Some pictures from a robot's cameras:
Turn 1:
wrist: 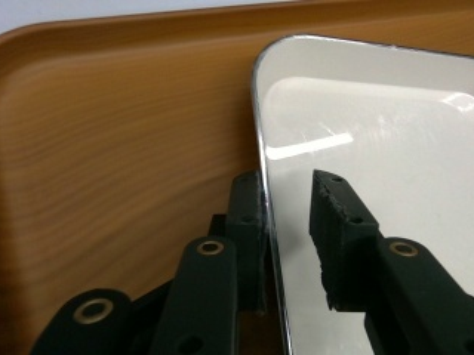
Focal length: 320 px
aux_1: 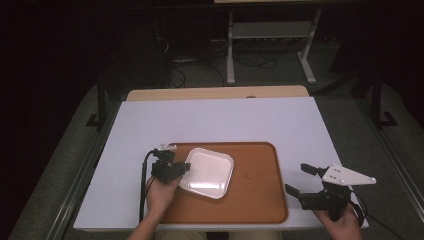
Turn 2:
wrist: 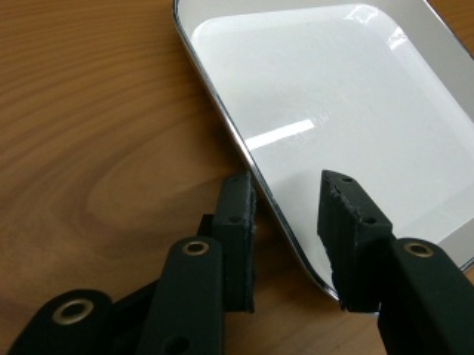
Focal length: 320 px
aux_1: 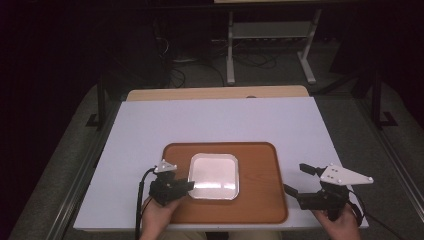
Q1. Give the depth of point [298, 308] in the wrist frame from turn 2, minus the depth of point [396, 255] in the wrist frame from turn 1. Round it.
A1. 5 cm

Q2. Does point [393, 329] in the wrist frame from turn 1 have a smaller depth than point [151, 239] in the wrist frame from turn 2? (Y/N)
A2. Y

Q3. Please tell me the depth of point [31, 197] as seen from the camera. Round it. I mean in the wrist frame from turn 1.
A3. 11 cm

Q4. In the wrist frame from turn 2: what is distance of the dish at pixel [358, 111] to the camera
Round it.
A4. 16 cm

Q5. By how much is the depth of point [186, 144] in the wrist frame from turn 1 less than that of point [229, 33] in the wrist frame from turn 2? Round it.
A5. 3 cm

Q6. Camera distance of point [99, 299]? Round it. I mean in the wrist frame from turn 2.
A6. 6 cm

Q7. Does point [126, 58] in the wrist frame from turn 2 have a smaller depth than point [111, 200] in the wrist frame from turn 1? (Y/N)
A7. N

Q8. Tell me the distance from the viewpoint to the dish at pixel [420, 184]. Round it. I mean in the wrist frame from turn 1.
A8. 14 cm

